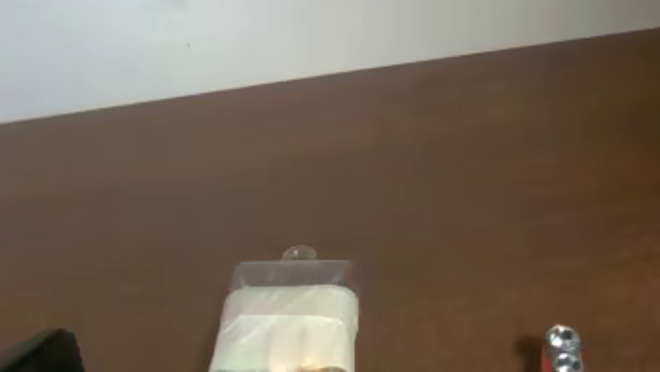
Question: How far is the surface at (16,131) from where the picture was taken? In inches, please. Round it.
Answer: Roughly 24 inches.

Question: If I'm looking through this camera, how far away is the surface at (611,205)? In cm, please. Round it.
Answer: Roughly 40 centimetres.

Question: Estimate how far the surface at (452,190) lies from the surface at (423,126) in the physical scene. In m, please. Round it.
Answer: Roughly 0.10 metres.

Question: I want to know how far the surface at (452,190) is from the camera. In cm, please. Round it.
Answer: Roughly 44 centimetres.

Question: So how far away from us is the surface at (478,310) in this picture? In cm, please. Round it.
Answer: Roughly 34 centimetres.

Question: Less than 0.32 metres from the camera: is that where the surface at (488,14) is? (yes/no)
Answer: No.

